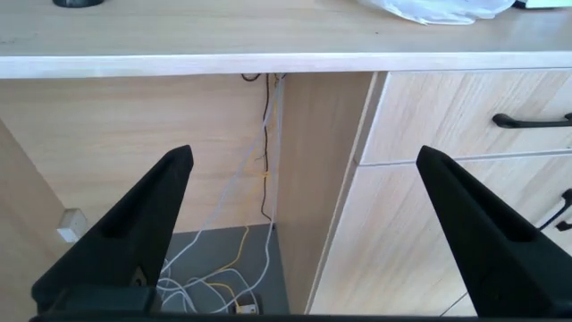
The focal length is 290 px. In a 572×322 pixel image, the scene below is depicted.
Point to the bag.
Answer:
(439,9)

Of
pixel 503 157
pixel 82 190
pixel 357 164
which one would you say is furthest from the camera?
pixel 82 190

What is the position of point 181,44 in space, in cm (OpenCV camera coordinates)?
(-9.0, -10.5, 26.2)

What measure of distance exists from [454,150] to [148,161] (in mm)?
832

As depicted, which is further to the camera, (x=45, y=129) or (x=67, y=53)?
(x=45, y=129)

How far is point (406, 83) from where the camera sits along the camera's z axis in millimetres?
299

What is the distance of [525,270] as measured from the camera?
0.07 m

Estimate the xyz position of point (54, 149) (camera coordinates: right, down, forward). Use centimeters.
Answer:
(-64.4, -3.8, 83.5)

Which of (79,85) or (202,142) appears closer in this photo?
(79,85)

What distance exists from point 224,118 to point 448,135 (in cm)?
62.4

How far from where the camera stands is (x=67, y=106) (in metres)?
0.76

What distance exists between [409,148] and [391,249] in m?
0.26

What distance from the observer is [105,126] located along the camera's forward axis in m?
0.81

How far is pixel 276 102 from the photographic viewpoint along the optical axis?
2.689 feet

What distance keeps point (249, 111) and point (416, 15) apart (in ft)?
1.88

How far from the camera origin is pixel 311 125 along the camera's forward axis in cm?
55.6

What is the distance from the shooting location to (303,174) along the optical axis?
65.0cm

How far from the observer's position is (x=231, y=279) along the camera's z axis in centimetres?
105.5
